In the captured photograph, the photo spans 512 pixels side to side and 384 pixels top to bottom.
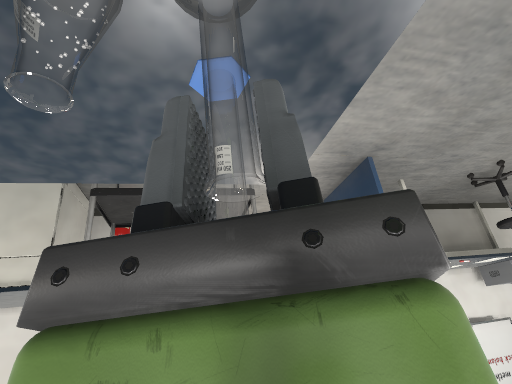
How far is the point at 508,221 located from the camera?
252.8 centimetres

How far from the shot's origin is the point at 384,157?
232.7 cm

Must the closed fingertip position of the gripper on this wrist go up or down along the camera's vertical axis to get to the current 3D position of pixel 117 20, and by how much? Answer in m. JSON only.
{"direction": "up", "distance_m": 0.149}

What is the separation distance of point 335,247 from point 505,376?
161.24 inches

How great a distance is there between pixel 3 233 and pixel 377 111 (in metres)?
2.40

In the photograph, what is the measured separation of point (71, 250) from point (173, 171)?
0.04 meters

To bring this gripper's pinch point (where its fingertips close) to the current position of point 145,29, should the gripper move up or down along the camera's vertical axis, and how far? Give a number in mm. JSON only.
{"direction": "up", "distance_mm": 147}

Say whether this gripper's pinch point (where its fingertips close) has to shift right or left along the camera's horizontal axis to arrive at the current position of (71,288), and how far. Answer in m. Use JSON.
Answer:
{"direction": "left", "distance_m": 0.032}

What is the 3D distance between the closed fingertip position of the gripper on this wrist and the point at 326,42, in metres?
0.29

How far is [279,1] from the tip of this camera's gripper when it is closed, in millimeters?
244

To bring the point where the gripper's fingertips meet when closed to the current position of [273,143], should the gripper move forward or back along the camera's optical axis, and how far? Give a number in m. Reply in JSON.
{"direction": "back", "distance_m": 0.037}

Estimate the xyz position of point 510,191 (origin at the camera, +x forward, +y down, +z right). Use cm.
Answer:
(346.6, -0.6, 309.2)

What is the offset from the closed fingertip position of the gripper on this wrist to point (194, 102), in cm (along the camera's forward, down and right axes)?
(29.2, -10.1, -8.0)

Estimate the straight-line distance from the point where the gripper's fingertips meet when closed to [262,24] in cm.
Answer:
25.0

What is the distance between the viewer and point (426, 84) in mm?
1600

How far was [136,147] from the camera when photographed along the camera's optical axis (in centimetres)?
50.4

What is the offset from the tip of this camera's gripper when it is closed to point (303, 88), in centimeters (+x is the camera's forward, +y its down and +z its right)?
(29.0, -12.1, 8.0)

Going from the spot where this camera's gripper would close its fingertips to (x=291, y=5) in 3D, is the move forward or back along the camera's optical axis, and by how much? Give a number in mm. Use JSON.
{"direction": "forward", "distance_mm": 178}

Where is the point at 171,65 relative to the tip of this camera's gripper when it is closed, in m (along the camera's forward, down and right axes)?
(0.230, -0.128, -0.095)

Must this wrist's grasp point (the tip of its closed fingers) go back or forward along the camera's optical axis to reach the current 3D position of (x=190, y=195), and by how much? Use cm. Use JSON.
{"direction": "back", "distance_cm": 3.6}
